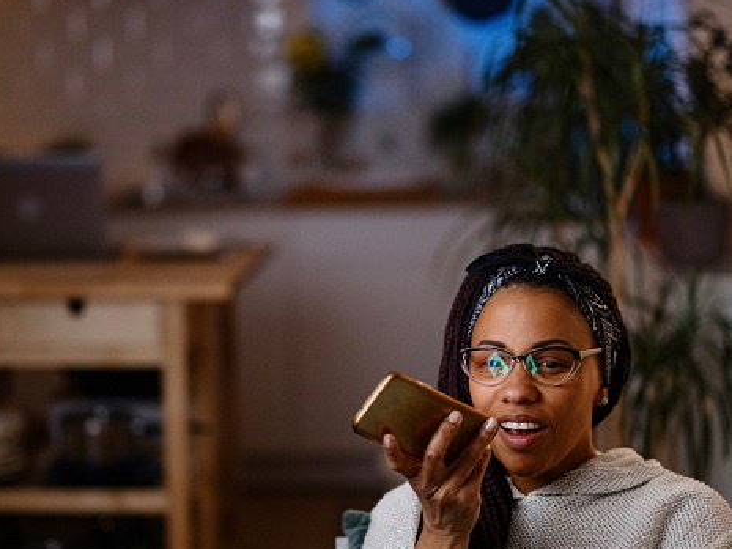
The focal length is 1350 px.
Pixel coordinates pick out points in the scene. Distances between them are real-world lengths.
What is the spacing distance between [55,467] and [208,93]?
2866 mm

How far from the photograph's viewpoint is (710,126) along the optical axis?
2.82 meters

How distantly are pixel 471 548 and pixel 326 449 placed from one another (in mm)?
3244

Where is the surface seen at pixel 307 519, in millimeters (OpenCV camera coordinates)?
(-192, 808, 4421)

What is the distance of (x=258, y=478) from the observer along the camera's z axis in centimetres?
481

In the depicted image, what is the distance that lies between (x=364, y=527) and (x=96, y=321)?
1385 mm

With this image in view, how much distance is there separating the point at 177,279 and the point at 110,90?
2911 millimetres

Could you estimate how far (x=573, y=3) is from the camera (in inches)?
108

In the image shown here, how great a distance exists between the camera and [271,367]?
475cm

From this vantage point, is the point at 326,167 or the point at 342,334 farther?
the point at 326,167

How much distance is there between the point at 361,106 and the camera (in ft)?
18.8

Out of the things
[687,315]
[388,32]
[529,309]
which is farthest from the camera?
[388,32]

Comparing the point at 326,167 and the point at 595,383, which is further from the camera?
the point at 326,167

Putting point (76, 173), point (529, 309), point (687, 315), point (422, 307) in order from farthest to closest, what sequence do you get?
point (422, 307), point (76, 173), point (687, 315), point (529, 309)

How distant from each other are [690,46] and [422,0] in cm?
159

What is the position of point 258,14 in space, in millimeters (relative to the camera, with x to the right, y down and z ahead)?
(-453, -1098, 5709)

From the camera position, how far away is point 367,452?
15.8ft

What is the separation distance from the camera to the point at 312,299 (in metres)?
4.75

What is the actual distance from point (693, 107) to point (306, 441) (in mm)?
2334

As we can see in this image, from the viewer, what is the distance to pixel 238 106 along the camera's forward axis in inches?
225

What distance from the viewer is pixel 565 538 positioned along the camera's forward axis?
5.12 feet

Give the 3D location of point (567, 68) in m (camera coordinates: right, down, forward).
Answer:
(0.41, -0.42, 2.76)

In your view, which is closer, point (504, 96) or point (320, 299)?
point (504, 96)
